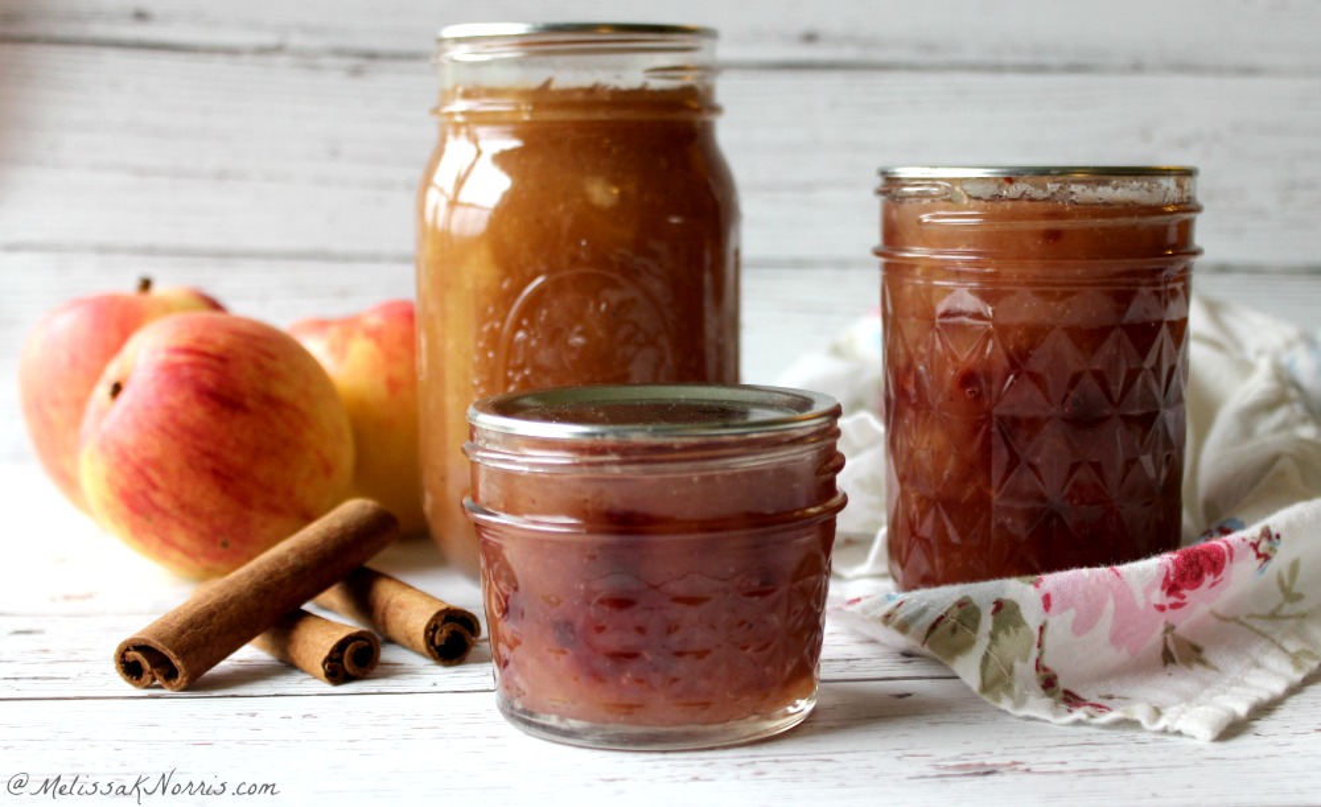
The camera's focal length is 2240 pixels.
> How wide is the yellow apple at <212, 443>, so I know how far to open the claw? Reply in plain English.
A grasp on the yellow apple at <212, 443> requires a jaw opening of about 6.7 centimeters.
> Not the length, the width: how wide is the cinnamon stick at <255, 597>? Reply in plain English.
Edge to edge, the cinnamon stick at <255, 597> spans 1.4 centimeters.
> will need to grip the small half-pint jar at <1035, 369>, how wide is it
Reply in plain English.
The small half-pint jar at <1035, 369> measures 6.5 centimeters across.
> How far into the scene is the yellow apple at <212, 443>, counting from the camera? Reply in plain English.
The depth at the yellow apple at <212, 443> is 54.3 centimeters.
